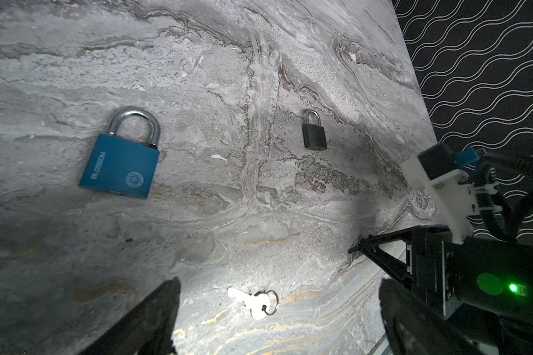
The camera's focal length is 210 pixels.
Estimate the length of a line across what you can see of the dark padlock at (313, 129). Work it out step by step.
Physical size ≈ 5.7 cm
Opposite edges: (311, 109), (316, 150)
Size in pixels = √((316 - 311)² + (150 - 109)²) = 41 px
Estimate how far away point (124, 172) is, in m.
0.141
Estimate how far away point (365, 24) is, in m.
0.448
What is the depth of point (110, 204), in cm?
14.4
